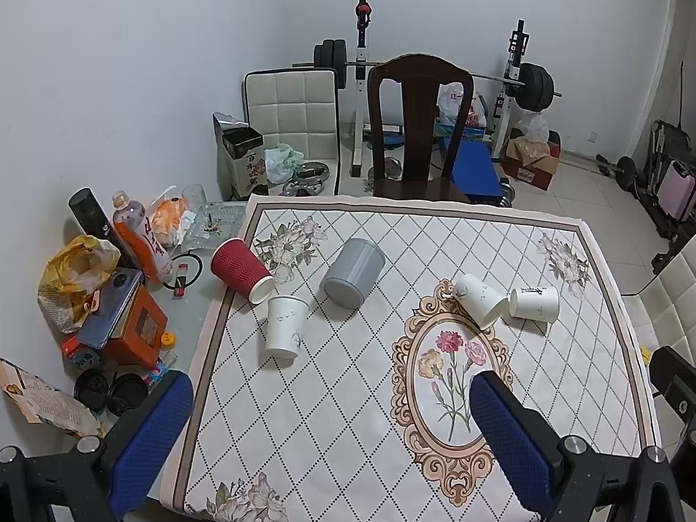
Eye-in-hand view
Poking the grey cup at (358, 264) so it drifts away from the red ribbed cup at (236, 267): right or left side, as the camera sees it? left
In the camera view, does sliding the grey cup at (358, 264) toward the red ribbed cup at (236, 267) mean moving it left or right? left
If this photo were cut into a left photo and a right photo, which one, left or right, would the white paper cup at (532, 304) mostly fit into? right
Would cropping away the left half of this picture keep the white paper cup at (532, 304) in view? yes
